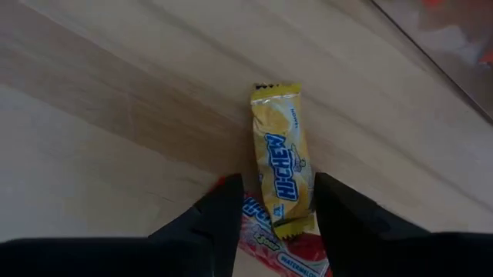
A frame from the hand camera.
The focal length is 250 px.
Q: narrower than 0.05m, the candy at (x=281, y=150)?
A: yes
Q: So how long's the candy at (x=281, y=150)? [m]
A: 0.061m
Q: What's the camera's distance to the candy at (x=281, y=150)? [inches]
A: 3.8in
